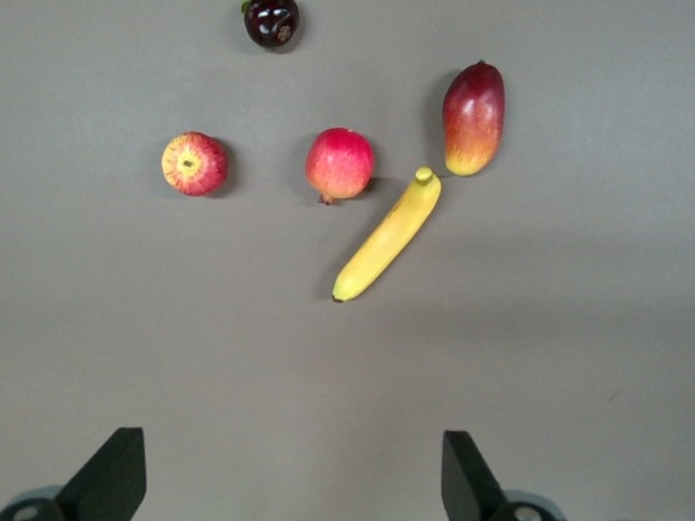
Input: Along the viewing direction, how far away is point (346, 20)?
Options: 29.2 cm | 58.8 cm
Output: 58.8 cm
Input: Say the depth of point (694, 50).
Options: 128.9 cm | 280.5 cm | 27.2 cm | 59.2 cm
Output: 59.2 cm
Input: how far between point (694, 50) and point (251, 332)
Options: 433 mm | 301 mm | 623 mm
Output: 623 mm
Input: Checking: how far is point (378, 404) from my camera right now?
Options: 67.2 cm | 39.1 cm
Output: 67.2 cm
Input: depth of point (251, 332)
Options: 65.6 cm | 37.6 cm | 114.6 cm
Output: 65.6 cm
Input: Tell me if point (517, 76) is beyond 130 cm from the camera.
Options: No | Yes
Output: No
